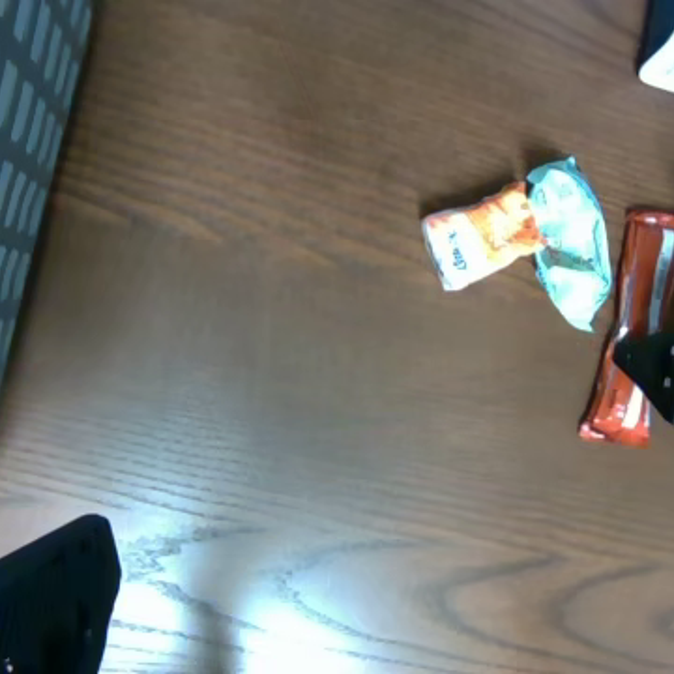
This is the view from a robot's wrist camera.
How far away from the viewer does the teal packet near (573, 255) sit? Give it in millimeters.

411

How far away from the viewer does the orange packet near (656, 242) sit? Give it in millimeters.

447

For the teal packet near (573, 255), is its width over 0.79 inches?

Yes

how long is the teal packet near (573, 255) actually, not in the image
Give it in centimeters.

11.9

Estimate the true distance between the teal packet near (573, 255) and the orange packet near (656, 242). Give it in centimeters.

8.1

